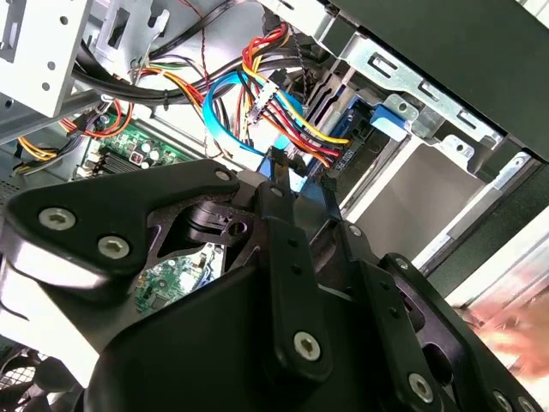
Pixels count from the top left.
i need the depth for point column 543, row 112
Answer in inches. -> 5.6 inches.
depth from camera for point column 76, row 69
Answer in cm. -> 19.9 centimetres.
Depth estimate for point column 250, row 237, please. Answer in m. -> 0.105 metres.
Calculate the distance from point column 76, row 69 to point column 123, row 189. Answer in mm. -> 160 millimetres.
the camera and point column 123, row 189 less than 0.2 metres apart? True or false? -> True.
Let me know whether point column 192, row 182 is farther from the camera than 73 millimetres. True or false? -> True.
